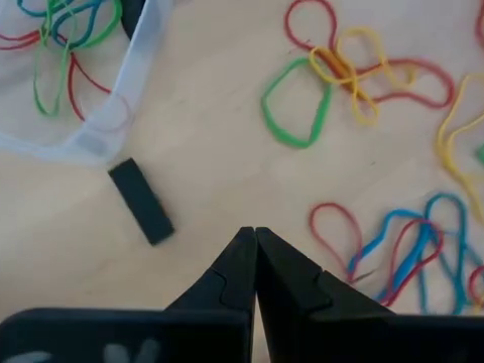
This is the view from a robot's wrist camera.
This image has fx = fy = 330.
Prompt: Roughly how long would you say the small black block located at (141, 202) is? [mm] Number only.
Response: 58

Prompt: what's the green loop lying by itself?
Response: looks like a rubber band

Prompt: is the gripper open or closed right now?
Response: looks closed

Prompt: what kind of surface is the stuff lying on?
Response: light wood-look tabletop

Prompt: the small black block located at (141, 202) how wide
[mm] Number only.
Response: 18

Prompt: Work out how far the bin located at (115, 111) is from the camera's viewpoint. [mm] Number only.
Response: 232

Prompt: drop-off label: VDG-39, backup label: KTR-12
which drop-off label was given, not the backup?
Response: VDG-39

